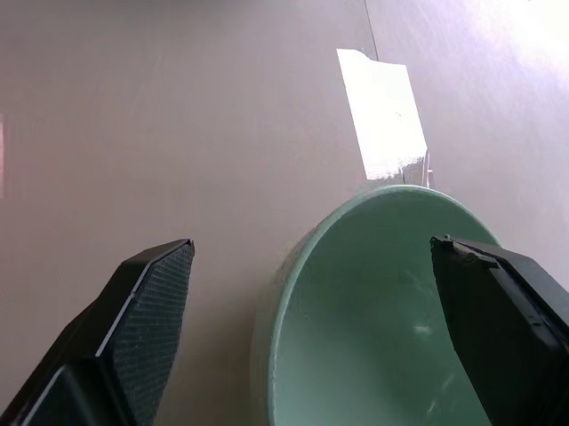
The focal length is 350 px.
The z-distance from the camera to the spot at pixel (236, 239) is 16 cm.
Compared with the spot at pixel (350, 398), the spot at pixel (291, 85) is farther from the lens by 5 cm.
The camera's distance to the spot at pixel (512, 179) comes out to 29 cm.
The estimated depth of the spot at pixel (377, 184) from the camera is 21 cm.
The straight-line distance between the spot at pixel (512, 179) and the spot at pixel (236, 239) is 25 cm.
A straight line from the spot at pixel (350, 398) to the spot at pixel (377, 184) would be 12 cm long.
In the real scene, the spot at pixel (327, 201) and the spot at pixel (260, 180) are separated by 4 cm, point to point.
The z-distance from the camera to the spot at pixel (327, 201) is 19 cm.
